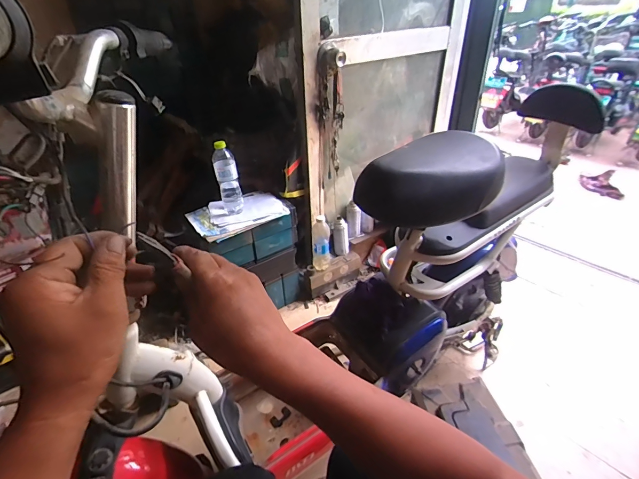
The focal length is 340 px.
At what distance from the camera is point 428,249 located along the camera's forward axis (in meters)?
0.76

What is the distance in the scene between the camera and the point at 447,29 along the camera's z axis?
134.0 cm

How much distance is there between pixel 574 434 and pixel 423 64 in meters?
1.34

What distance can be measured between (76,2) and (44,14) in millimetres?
141

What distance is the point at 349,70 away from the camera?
3.660 feet

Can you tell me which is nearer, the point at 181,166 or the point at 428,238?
the point at 428,238

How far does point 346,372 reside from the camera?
351mm

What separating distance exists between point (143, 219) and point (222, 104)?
55.7cm

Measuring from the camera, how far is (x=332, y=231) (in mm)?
1392

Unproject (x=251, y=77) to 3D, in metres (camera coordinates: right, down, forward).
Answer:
(-0.261, -0.622, 1.321)

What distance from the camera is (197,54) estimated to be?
1.45 metres

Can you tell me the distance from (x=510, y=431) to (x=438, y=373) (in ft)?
0.98

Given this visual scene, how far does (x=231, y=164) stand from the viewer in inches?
41.17

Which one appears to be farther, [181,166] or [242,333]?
[181,166]

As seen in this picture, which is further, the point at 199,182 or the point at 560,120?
the point at 199,182

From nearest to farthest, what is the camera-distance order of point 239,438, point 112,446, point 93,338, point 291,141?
point 93,338 → point 112,446 → point 239,438 → point 291,141

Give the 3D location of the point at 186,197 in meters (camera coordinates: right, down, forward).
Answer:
(-0.516, -0.162, 1.338)

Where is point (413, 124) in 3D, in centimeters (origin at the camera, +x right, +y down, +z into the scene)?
(40.5, -49.6, 147.8)

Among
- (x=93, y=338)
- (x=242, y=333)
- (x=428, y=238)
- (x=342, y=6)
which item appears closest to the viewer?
(x=93, y=338)

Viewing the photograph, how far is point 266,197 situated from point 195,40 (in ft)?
2.57

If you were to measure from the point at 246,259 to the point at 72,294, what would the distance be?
0.86 meters

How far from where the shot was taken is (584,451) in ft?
3.10

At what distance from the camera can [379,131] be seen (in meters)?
1.37
